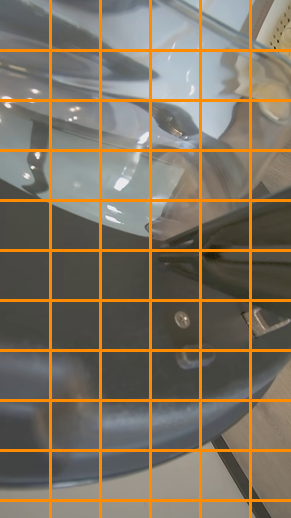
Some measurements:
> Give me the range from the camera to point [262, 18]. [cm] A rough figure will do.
38
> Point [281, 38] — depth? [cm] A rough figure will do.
40
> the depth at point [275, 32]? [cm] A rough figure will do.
40
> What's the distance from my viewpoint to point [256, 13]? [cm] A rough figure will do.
40
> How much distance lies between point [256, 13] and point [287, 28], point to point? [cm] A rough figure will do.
7
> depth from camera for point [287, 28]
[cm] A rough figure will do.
40
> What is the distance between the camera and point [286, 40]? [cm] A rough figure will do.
39
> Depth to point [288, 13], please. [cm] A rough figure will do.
39
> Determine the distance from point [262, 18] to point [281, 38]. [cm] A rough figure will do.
5
